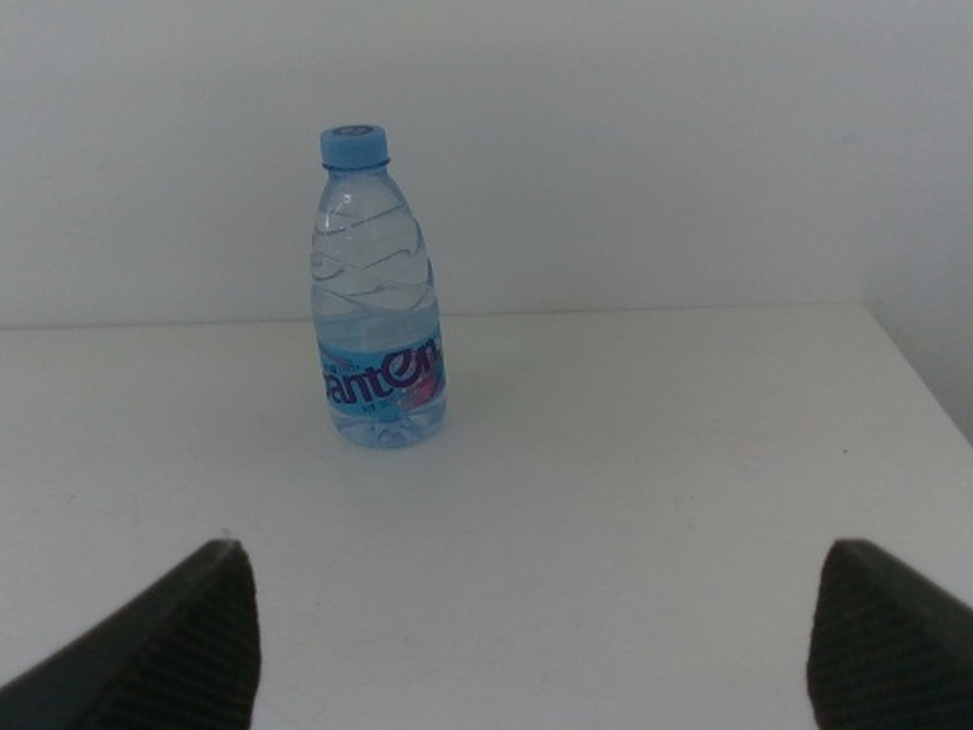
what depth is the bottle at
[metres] 0.454 metres.
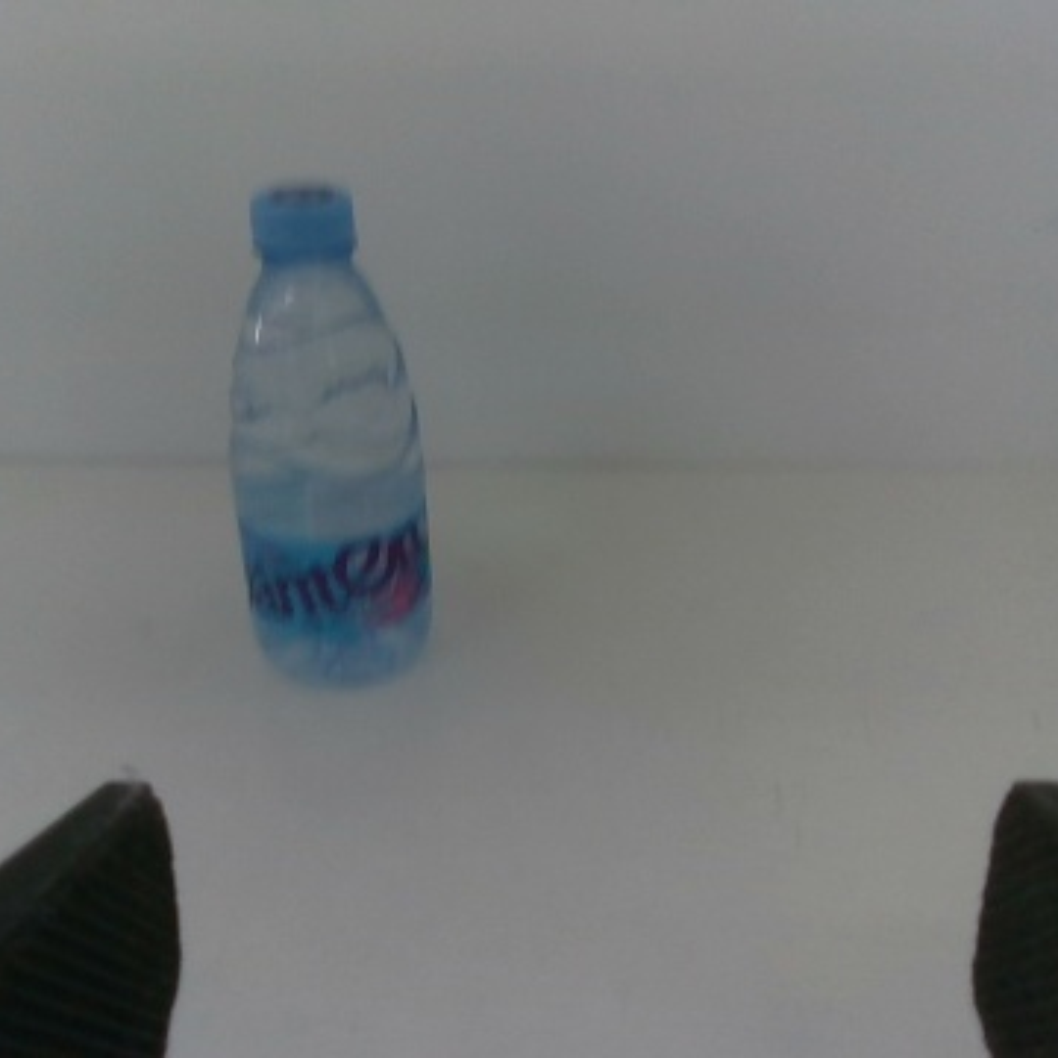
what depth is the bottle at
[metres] 0.429 metres.
